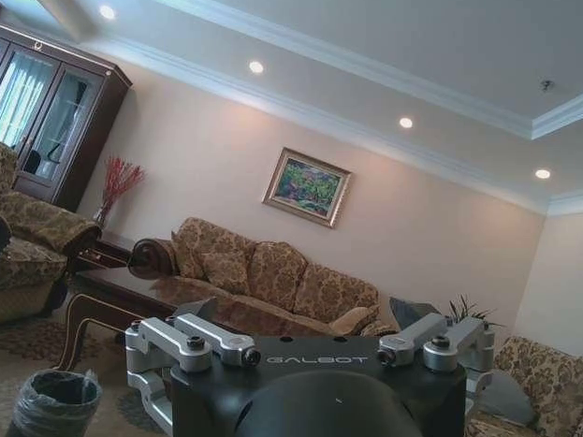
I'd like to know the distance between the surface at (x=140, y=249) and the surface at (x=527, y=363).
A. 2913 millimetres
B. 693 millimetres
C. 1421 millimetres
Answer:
A
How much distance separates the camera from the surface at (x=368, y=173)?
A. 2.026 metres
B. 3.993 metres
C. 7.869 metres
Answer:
B
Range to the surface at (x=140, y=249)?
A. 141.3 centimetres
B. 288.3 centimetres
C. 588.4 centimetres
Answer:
B
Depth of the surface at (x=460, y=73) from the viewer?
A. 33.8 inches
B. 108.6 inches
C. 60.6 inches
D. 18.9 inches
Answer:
B
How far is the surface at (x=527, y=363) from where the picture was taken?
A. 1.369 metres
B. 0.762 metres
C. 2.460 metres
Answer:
C
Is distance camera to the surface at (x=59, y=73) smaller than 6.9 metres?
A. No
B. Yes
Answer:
B
